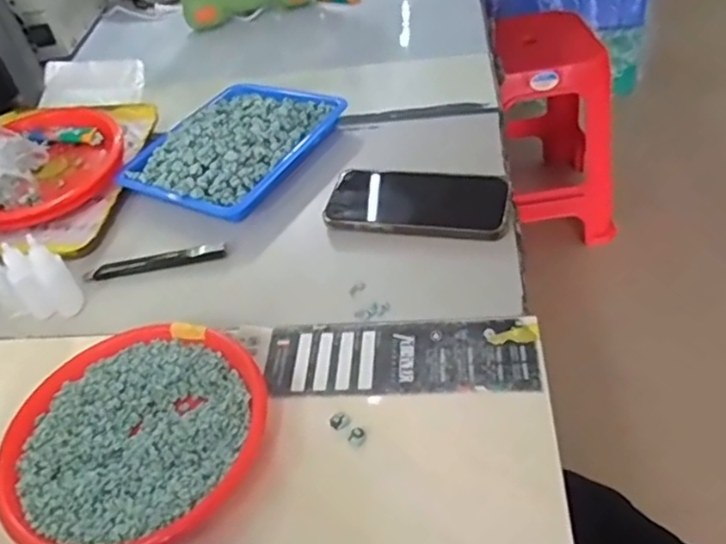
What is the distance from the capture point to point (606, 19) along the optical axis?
2.079 metres

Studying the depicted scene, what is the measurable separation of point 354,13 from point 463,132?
0.563 metres

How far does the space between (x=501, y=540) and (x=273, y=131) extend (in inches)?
18.42

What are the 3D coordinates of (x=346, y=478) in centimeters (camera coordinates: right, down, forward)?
(-1.1, 13.3, 41.9)

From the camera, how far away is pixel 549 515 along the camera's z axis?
38.3 centimetres

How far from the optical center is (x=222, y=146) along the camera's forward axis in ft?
2.163

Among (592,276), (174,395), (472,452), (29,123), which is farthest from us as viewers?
(592,276)

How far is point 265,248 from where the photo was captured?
1.977 feet

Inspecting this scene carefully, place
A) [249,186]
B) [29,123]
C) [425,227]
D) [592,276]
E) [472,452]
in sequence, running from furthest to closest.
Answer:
[592,276] → [29,123] → [249,186] → [425,227] → [472,452]

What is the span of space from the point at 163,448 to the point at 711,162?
4.587 ft

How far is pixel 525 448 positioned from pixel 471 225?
217mm

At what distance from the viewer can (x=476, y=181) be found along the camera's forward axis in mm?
604

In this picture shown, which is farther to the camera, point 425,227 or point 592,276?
point 592,276

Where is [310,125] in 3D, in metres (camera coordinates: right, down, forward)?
(-0.057, -0.161, 0.717)

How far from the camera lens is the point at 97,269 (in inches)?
24.01

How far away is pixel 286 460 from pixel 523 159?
5.701 ft

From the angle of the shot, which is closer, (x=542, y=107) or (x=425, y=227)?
(x=425, y=227)

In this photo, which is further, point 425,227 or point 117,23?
point 117,23

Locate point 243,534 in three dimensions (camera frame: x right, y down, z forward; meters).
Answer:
(-0.073, 0.161, 0.397)

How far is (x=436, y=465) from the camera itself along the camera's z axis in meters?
0.418

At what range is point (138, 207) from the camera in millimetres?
651

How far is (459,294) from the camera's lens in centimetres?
52.7

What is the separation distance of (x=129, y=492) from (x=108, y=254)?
0.272 metres
